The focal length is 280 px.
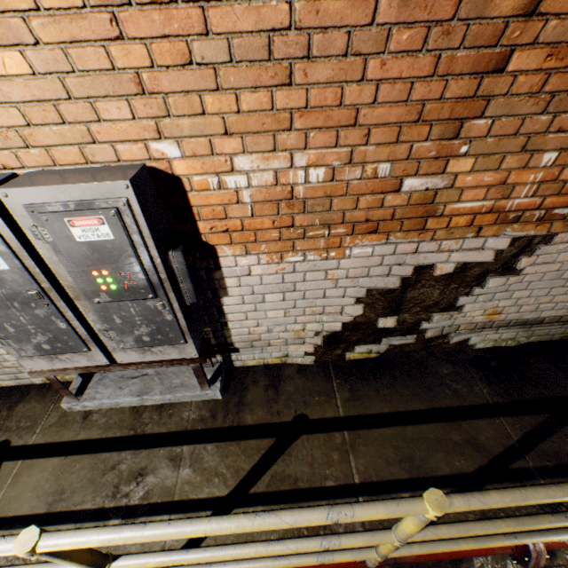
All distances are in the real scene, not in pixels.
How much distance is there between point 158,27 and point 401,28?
0.92 metres

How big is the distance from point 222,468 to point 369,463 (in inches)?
42.4

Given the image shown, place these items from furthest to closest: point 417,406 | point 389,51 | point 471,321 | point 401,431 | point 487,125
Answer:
point 471,321, point 417,406, point 401,431, point 487,125, point 389,51

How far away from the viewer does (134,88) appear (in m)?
1.20

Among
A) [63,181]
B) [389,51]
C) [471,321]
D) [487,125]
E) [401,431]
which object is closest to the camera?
[389,51]

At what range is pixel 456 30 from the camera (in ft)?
3.67

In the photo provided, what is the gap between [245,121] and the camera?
1332 millimetres

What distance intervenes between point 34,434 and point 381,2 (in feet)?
11.6

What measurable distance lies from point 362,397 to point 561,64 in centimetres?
235

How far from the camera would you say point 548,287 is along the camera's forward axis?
7.59 feet

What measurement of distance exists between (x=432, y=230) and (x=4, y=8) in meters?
2.21

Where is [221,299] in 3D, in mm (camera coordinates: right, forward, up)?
(-475, 2154, -118)

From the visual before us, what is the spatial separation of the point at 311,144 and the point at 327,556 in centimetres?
215

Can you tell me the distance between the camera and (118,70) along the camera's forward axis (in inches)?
45.1

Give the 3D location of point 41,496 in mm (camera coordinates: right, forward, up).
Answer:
(-1709, 2000, -1497)

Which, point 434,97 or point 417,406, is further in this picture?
point 417,406

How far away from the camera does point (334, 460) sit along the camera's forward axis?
2.09 meters

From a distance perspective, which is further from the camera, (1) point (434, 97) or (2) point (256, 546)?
(1) point (434, 97)

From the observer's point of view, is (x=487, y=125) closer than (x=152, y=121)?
No

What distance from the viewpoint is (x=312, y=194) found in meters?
1.64

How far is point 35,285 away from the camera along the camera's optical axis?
1568 mm

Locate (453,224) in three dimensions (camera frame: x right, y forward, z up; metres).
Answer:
(1.10, 1.85, 0.38)

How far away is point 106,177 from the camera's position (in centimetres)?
130
